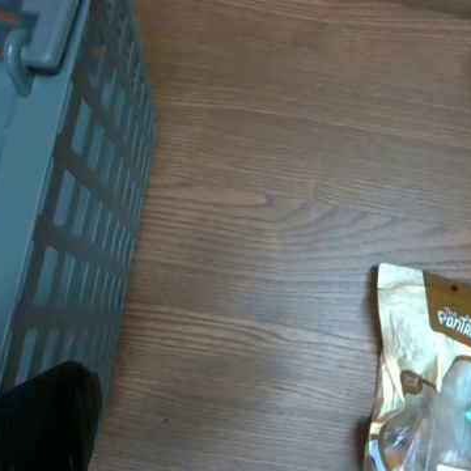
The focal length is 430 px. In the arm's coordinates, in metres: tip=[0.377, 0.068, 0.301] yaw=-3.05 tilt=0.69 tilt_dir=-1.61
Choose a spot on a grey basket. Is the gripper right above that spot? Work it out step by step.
Grey basket: at (16, 136)
Where the gripper would land: (259, 346)
Offset right in the picture ≈ -0.087 m
Offset up in the picture ≈ 0.072 m
Picture right, in the arm's axes = (cos(yaw), sin(yaw)) = (cos(-3.05), sin(-3.05)) = (-0.996, -0.091)
Picture up, in the arm's axes = (-sin(yaw), cos(yaw)) = (0.091, -0.996)
Move = offset right × picture right + offset up × picture up = -0.087 × (-0.996, -0.091) + 0.072 × (0.091, -0.996) = (0.093, -0.064) m
Target = tip + move = (0.377, 0.068) + (0.093, -0.064) = (0.470, 0.004) m
Distance to move = √(0.093² + (-0.064)²) = 0.113 m
Lined up (within 0.02 m)? 0.113 ≥ 0.02, so no
